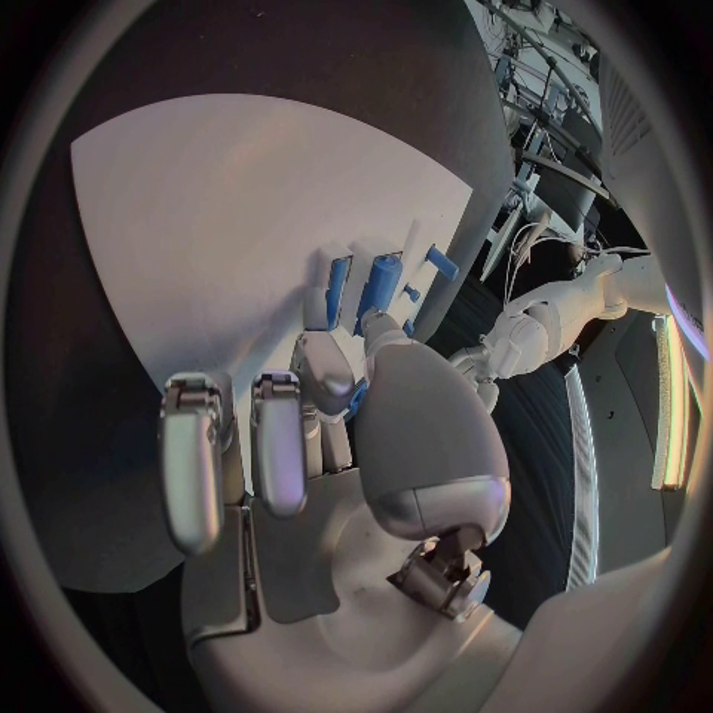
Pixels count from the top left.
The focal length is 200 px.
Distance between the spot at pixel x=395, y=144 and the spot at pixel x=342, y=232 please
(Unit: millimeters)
64 mm
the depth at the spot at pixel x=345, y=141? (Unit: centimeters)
8.4 cm
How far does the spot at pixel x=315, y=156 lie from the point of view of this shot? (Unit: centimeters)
8.0 cm
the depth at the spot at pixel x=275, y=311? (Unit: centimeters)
12.1 cm
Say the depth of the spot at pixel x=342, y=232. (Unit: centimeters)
12.3 cm
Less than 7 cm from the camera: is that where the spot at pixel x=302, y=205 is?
no
